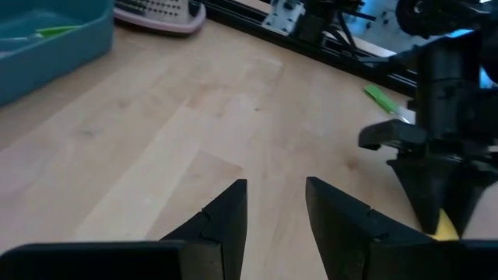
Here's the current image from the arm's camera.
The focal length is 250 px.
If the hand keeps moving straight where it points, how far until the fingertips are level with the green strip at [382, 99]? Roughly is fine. Approximately 305 mm.
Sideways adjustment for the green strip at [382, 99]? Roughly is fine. It's 199 mm to the right.
